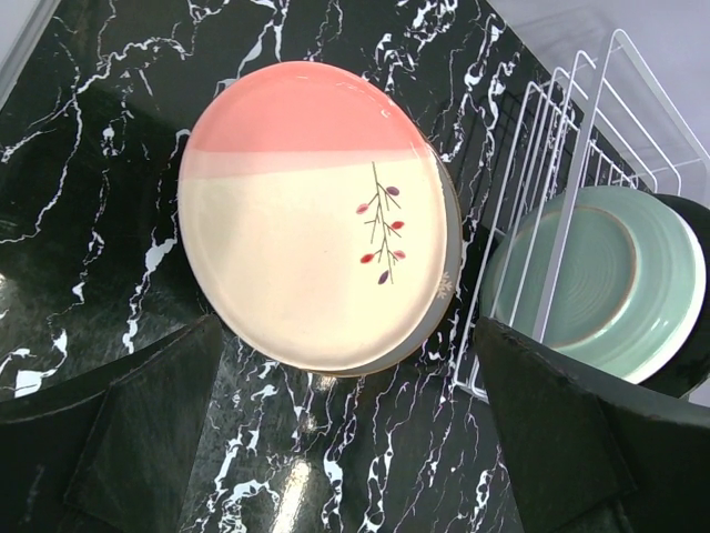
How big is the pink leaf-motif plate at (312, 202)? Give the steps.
Actual size: about 20.6 cm
Edges: (287, 62), (339, 371)
Size in the image = sqrt((339 - 287)^2 + (371 - 62)^2) = 313 px
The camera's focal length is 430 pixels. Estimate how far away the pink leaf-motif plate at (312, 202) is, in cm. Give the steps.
Distance = focal length * actual size / size in the image = 430 * 20.6 / 313 = 28.3 cm
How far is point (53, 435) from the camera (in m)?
0.065
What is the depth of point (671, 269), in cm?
32.3
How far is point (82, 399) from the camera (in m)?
0.078
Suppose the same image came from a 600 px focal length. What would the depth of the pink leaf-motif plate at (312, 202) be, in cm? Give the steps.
Distance = focal length * actual size / size in the image = 600 * 20.6 / 313 = 39.5 cm
